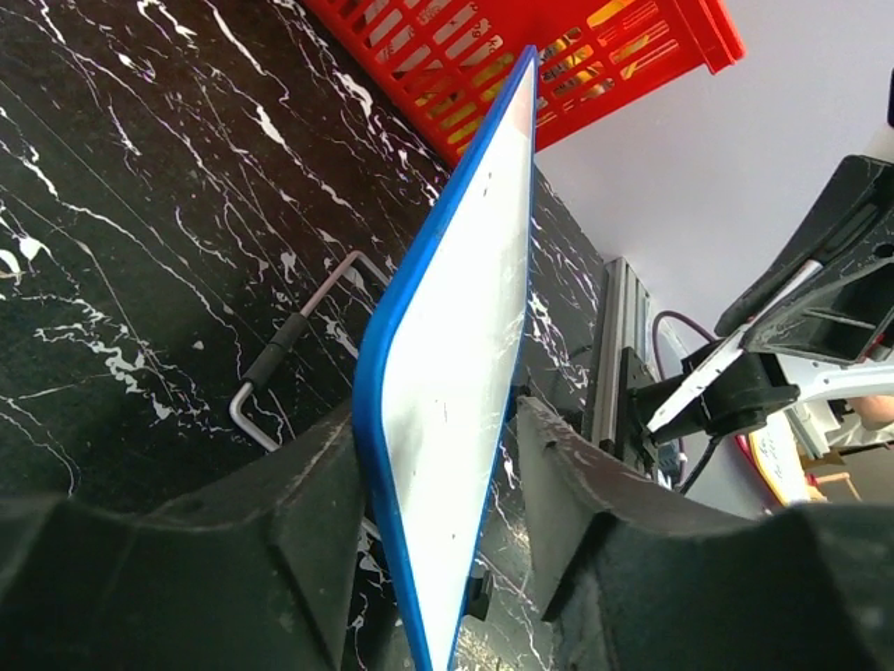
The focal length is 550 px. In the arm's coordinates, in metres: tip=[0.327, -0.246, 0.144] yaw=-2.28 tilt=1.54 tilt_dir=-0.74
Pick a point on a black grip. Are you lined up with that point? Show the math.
Black grip: at (259, 373)
Where the gripper would land, going straight down: (419, 422)
Offset right in the image ≈ 0.001 m
Offset up in the image ≈ 0.075 m
Image right, in the arm's axes = (cos(yaw), sin(yaw)) = (cos(-2.28), sin(-2.28)) = (-0.651, -0.759)
Image up, in the arm's axes = (-sin(yaw), cos(yaw)) = (0.759, -0.651)
Move = offset right × image right + offset up × image up = 0.001 × (-0.651, -0.759) + 0.075 × (0.759, -0.651) = (0.056, -0.050) m
Goal = tip + move = (0.327, -0.246) + (0.056, -0.050) = (0.383, -0.296) m
Length of the move = √(0.056² + (-0.050)²) = 0.075 m
Lined up (within 0.02 m)? 0.075 ≥ 0.02, so no
